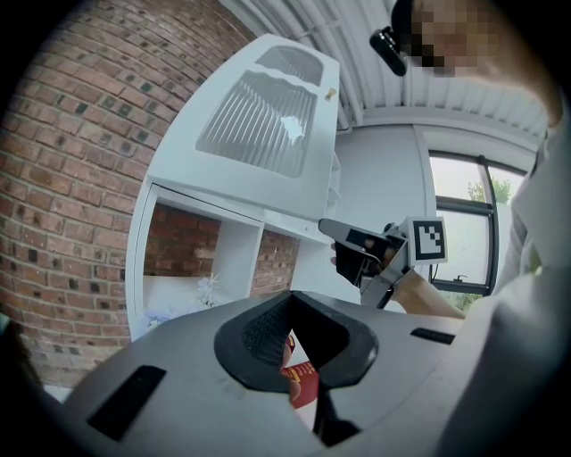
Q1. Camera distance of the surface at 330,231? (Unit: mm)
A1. 204 mm

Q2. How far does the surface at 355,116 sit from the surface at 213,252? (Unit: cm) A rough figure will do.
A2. 160 cm

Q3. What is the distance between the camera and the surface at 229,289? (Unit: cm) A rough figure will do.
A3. 39 cm

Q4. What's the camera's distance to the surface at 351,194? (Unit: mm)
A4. 1185 mm

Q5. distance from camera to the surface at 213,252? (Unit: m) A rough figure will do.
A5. 0.56 m

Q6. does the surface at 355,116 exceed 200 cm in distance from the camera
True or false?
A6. false

